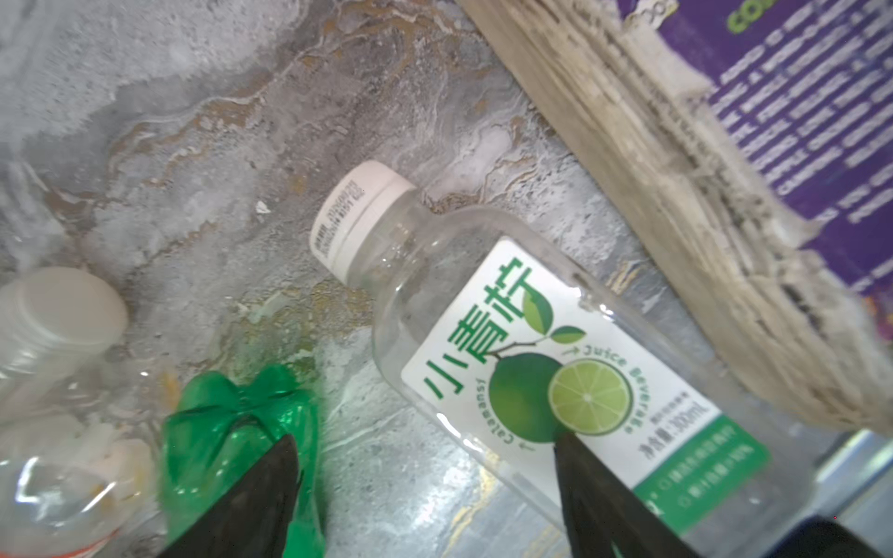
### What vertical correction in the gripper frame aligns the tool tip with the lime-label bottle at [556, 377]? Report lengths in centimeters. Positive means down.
-2.2

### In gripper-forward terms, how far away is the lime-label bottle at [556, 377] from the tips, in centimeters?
0.7

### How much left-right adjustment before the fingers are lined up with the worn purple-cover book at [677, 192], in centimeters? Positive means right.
+7.5

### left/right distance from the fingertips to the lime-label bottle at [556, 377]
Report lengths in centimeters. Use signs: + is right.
+3.7

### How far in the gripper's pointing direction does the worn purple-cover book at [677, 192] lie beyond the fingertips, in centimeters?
3.3

